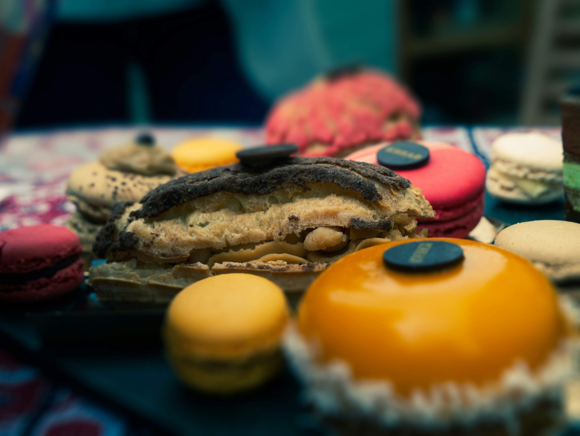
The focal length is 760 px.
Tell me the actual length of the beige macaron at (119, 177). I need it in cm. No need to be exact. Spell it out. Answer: Five centimetres
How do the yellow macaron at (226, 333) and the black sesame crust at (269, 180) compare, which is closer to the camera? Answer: The yellow macaron
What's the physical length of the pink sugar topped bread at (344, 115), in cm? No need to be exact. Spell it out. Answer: Eight centimetres
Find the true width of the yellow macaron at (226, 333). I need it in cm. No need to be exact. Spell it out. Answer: Four centimetres
